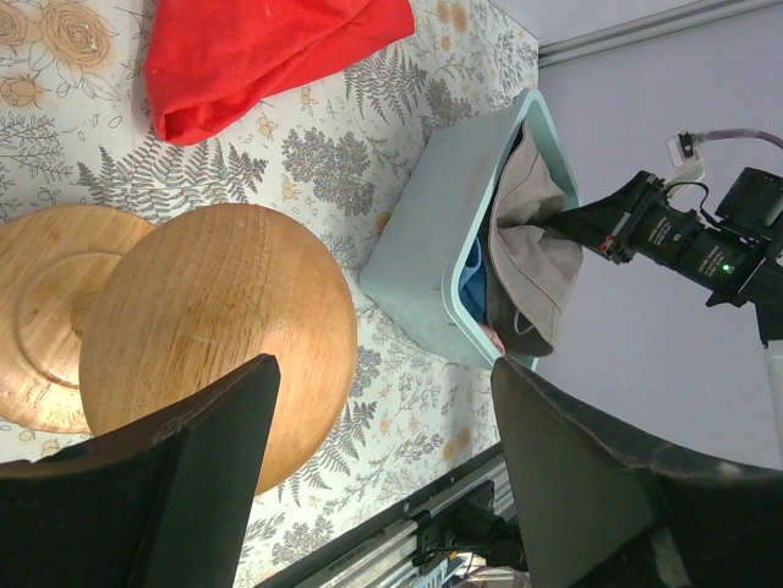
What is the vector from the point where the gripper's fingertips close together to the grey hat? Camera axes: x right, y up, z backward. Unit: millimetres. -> 156, 53, -371
